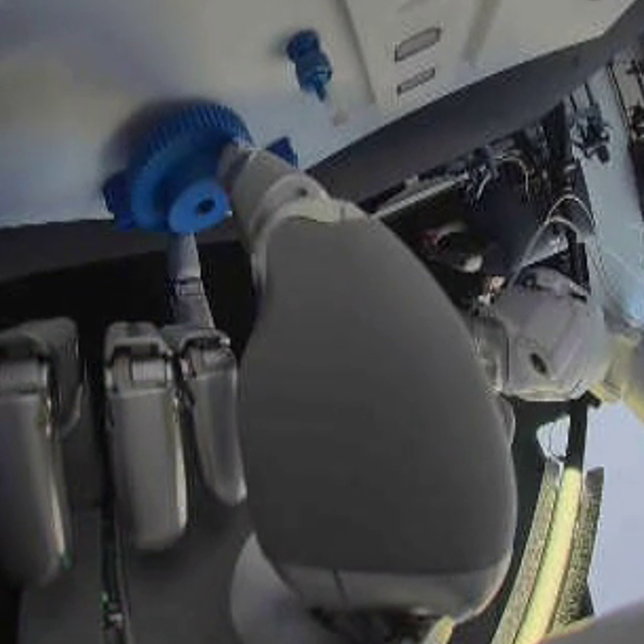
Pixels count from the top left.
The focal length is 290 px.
The point at (349,93) or the point at (226,53): which one is nearer the camera? the point at (226,53)
I want to know how far the point at (226,70) is from the camera. 8.5 cm
Give me the range from the camera to the point at (169,58). 6.5 cm
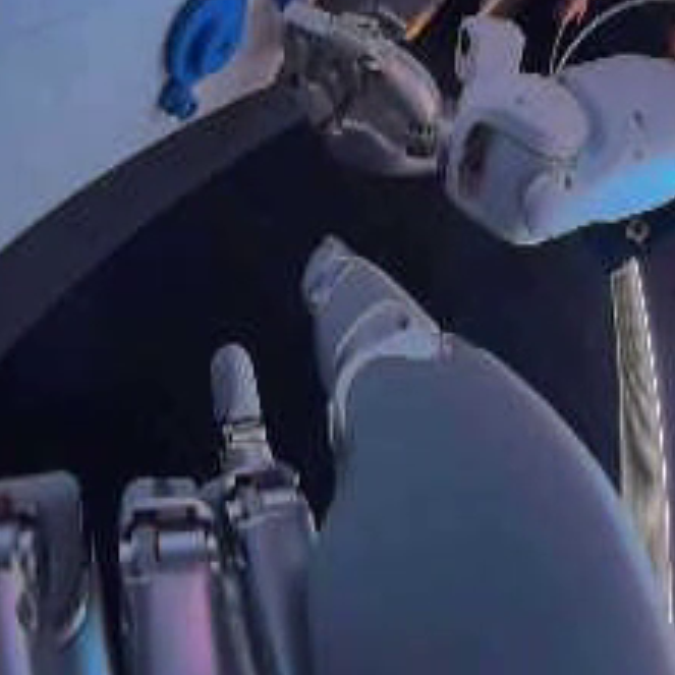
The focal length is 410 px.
The point at (166,90) or the point at (19,123): which one is nearer the camera? the point at (19,123)
I want to know how far the point at (227,35) is from the camera. 23.4 cm
Give me the range from the camera to the point at (77,71). 16.9 cm
